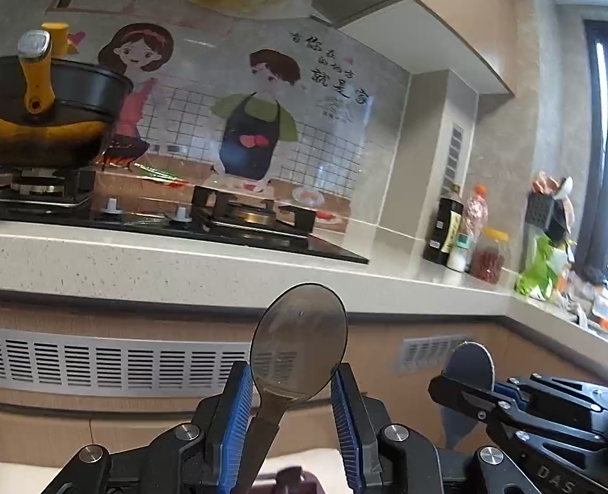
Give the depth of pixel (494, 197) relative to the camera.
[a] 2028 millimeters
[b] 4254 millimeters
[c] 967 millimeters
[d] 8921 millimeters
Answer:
[c] 967 millimeters
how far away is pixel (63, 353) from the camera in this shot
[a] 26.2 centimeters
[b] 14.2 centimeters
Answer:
[a] 26.2 centimeters
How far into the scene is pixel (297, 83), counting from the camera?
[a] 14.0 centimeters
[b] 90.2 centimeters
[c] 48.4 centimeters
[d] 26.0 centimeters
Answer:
[b] 90.2 centimeters
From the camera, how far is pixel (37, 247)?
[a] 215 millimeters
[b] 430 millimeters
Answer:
[a] 215 millimeters
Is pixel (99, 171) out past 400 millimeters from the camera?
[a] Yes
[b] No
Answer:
[a] Yes
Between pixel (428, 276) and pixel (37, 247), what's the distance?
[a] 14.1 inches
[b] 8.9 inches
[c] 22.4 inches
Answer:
[c] 22.4 inches
